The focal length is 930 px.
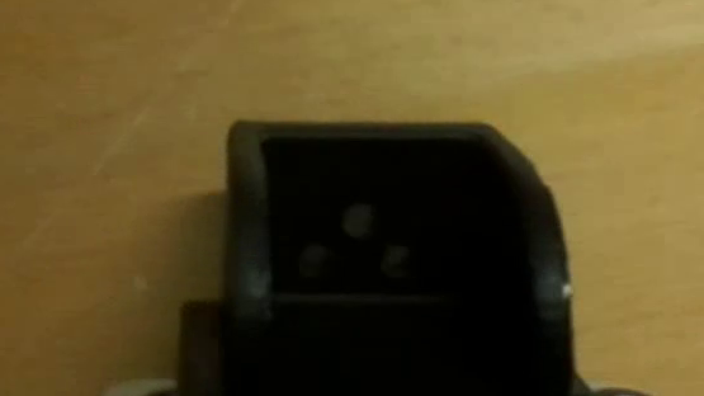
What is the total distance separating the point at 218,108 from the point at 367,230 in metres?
0.037

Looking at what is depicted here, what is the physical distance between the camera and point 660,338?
0.180 metres

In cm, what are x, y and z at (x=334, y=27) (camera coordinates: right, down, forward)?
(-0.4, -3.0, 16.6)

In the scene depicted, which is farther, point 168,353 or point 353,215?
point 168,353

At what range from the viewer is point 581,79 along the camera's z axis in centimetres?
17.0

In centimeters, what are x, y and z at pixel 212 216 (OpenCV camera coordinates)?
(-2.6, 0.3, 17.2)

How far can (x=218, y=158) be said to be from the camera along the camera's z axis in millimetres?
170

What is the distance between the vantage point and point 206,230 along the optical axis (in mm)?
172

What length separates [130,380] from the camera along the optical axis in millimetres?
177

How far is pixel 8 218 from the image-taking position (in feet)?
0.559

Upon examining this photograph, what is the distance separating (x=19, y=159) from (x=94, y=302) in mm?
31

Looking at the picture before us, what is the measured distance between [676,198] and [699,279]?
0.051 ft

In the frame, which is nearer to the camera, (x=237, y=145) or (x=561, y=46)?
(x=237, y=145)

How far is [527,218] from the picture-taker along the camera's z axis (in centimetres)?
13.8

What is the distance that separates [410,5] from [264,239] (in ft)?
0.182

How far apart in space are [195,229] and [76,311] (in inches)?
1.15

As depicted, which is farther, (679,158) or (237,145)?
(679,158)

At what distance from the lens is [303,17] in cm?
16.5

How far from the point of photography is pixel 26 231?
17.1 centimetres

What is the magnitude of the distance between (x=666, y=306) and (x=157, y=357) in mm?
93

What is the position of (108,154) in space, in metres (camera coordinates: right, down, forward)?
(-0.045, -0.008, 0.169)
